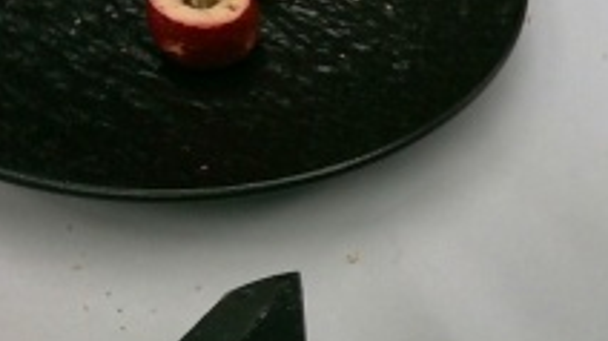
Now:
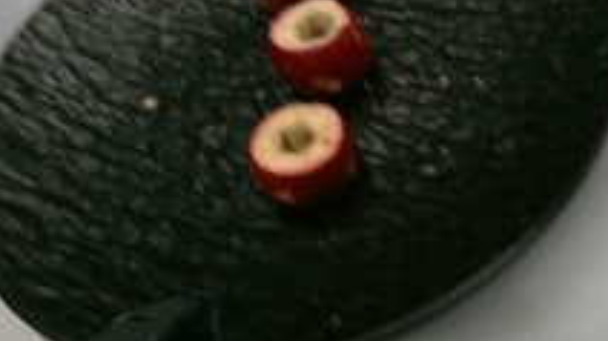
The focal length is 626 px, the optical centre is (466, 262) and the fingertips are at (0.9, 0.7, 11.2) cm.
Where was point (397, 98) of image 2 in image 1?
[306, 1]
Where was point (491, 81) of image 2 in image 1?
[400, 11]
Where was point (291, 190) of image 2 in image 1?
[181, 43]
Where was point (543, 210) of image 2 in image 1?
[425, 122]
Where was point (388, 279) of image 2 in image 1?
[265, 147]
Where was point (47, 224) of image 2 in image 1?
out of view
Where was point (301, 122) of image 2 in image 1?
out of view
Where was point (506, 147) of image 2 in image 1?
[401, 66]
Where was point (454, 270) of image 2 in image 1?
[333, 152]
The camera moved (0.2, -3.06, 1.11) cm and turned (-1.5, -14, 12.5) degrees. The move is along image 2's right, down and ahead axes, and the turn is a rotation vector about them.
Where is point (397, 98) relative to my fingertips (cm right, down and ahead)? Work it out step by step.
Same point in image 1: (306, 1)
Lens distortion: small
With the camera's turn undone = (306, 1) rotated by (1.5, 14, -12.5) degrees = (408, 16)
Disparity in y = 16 - 98 = -82 px
Pixels from centre = 16 - 262 = -246 px
Depth = (focal length * move down - pixels from centre * move ahead) / disparity = (626 * (-3.06) - (-246) * 1.11) / (-82) = (-1915.56 - (-273.06)) / (-82) = -1642.5 / (-82) = 20.0 cm
Right of the camera = (x - centre x) * depth / focal length = (397 - 466) * 20.0 / 626 = -2.2 cm
Down from the camera = (y - centre y) * depth / focal length = (98 - 262) * 20.0 / 626 = -5.2 cm
From the fingertips = (right, down, depth) - fingertips = (-2.2, -5.2, 20.0) - (0.9, 0.7, 11.2) = (-3.1, -5.9, 8.8) cm
Would closing now pinch that exact spot? no
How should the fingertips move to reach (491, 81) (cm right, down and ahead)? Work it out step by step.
Same point in image 1: (400, 11)
Lens distortion: small
With the camera's turn undone = (400, 11) rotated by (1.5, 14, -12.5) degrees = (498, -3)
Disparity in y = -3 - 81 = -84 px
Pixels from centre = -3 - 262 = -265 px
Depth = (focal length * move down - pixels from centre * move ahead) / disparity = (626 * (-3.06) - (-265) * 1.11) / (-84) = (-1915.56 - (-294.15)) / (-84) = -1621.41 / (-84) = 19.3 cm
Right of the camera = (x - centre x) * depth / focal length = (491 - 466) * 19.3 / 626 = 0.8 cm
Down from the camera = (y - centre y) * depth / focal length = (81 - 262) * 19.3 / 626 = -5.6 cm
From the fingertips = (right, down, depth) - fingertips = (0.8, -5.6, 19.3) - (0.9, 0.7, 11.2) = (-0.1, -6.3, 8.1) cm
Would closing now pinch that exact spot? no
